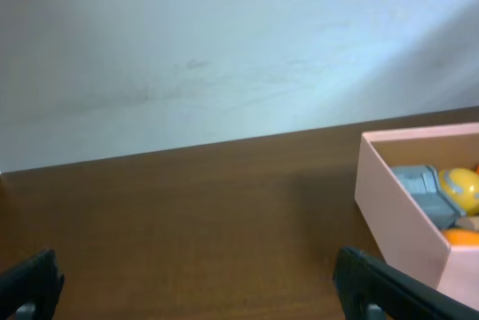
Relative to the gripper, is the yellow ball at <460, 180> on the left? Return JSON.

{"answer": false}

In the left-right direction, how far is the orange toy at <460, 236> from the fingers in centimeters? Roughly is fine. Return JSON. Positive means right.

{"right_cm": 23}

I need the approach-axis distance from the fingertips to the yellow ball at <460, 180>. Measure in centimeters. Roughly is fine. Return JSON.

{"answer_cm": 20}

